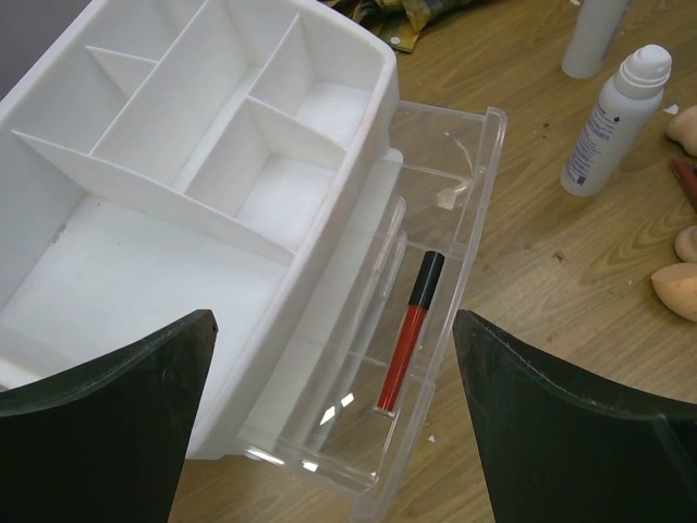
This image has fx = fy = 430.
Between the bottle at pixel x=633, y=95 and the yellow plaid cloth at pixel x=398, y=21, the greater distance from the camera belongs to the yellow plaid cloth.
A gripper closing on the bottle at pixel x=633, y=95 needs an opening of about 4.2 centimetres.
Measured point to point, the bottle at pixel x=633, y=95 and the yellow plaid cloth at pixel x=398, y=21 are 34.2 centimetres apart.
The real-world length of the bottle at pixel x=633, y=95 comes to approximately 15.2 centimetres.
